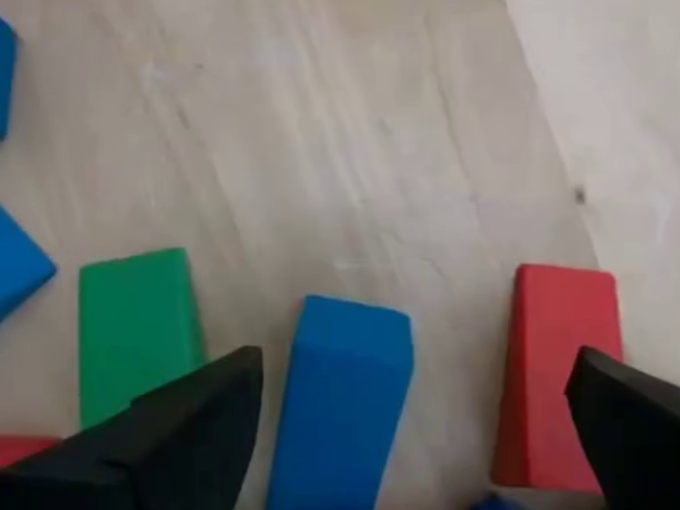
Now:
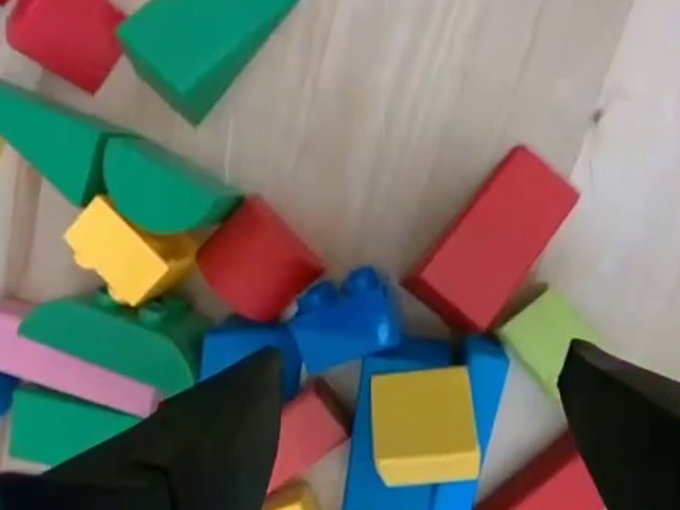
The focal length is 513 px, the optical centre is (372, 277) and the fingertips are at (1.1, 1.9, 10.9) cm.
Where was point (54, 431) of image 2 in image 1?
out of view
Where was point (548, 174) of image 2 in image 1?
[572, 272]
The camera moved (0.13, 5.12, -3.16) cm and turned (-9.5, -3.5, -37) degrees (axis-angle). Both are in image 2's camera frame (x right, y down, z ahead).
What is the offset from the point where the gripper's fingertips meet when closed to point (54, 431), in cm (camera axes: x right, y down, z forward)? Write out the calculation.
Match in image 1: out of view, so can't triangulate
Depth by eye ~ 19.1 cm
Right of the camera ~ -12.0 cm
Down from the camera ~ 5.8 cm
From the fingertips = (right, down, depth) - fingertips = (-12.0, 5.8, 19.1) - (1.1, 1.9, 10.9) = (-13.1, 3.9, 8.2) cm
Between the fingers? no
